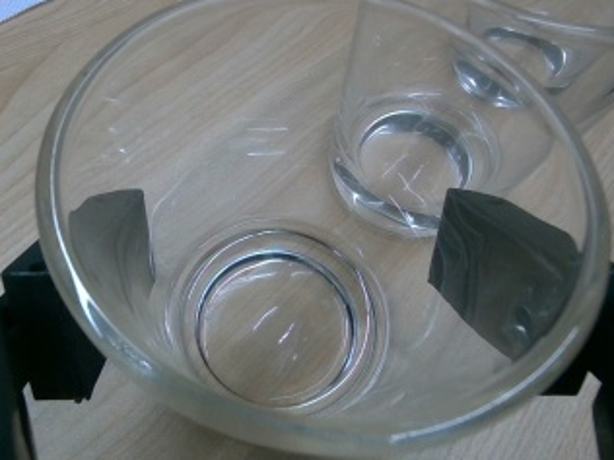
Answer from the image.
Question: Need depth of the spot at (67,99) from the camera.
Answer: 0.164 metres

Question: Give me the range from the camera to the spot at (611,154).
Answer: 0.195 metres

Question: Depth reading at the spot at (420,132)?
Answer: 0.181 metres

Question: Now determine: the spot at (366,237) or the spot at (121,422), which is farther from the camera?
Answer: the spot at (366,237)

Question: The spot at (391,162) is how far from the camera?
Answer: 0.169 metres

Question: The spot at (232,121) is how far from the camera?
Answer: 0.172 metres

